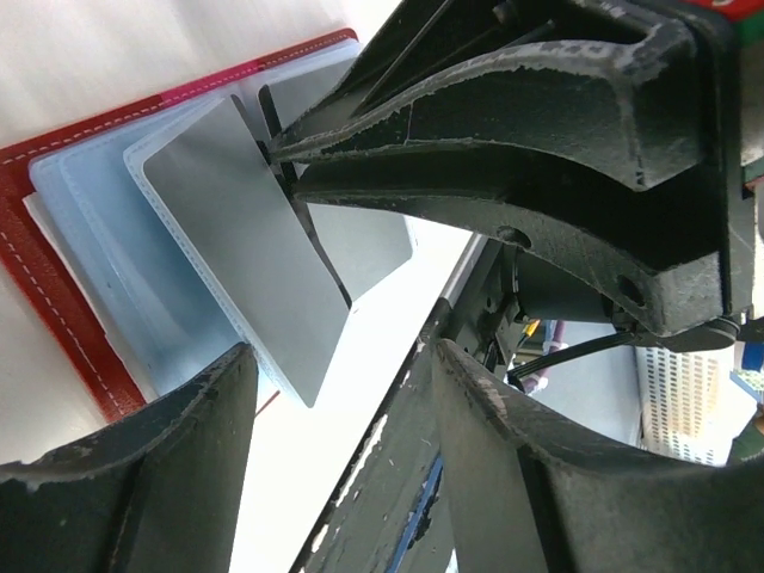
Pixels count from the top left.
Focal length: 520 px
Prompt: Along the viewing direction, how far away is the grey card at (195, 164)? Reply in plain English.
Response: The grey card at (195, 164) appears at a camera distance of 13.7 cm.

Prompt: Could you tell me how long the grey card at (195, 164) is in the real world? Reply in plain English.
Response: The longest visible dimension of the grey card at (195, 164) is 8.8 cm.

